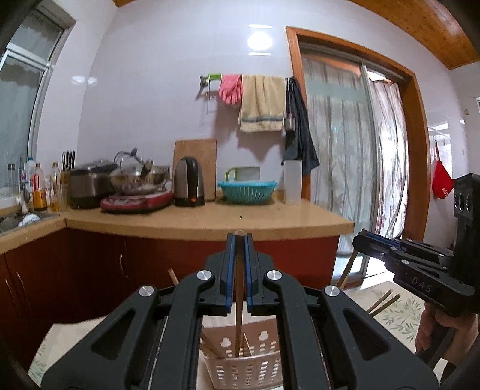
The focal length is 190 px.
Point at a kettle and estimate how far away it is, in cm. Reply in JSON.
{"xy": [189, 181], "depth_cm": 80.1}
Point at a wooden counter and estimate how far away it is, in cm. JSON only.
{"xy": [210, 222], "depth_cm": 58.9}
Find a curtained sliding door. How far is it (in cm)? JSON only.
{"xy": [354, 168], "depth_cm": 128.0}
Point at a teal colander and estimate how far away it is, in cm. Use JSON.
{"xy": [246, 190], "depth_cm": 82.4}
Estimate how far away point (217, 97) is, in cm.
103.4
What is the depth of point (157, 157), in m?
1.067
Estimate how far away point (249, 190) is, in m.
0.822
